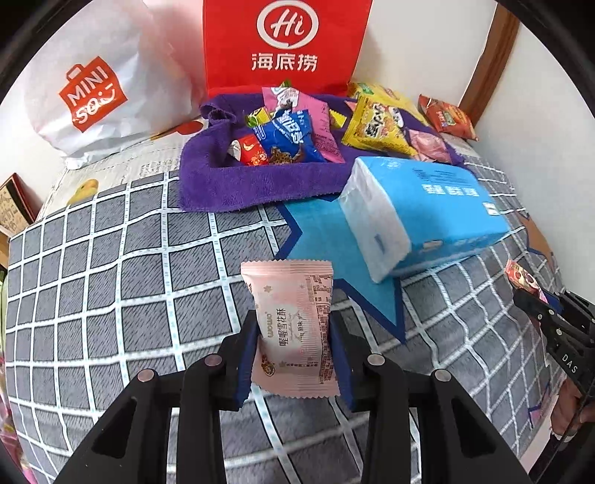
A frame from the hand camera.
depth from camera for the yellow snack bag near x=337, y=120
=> 22.9 cm
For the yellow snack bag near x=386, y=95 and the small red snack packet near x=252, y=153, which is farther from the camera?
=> the yellow snack bag
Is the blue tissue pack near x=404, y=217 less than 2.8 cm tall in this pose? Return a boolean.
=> false
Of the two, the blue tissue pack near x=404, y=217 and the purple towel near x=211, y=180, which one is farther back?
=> the purple towel
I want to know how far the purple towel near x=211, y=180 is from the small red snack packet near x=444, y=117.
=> 55.3 cm
